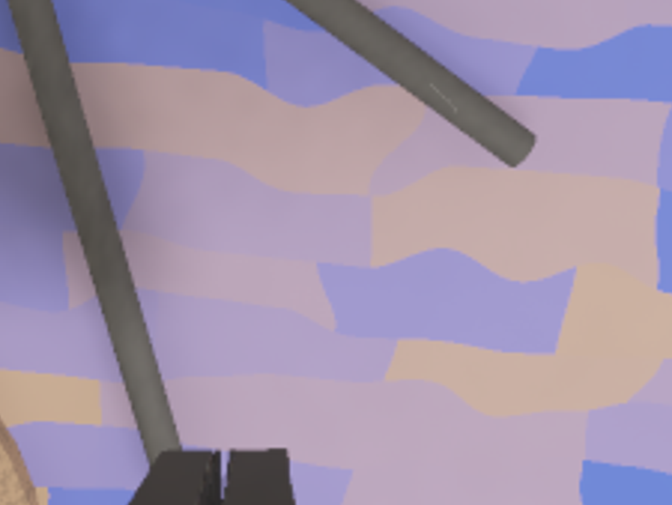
[request] distance the spot at (291,34) and the spot at (318,389)
Use cm. Roughly is fine. Number only.
[reply] 5
[request] How far is the spot at (231,252) from me, looking through this camera (cm)? Roughly is fine. Number only.
[reply] 15
[request] Find the depth of the spot at (404,425). Use cm. Roughly is fine. Number only.
[reply] 16
[request] What's the distance to the spot at (129,467) from the camera position (cm)? Roughly is fine. Number only.
[reply] 16
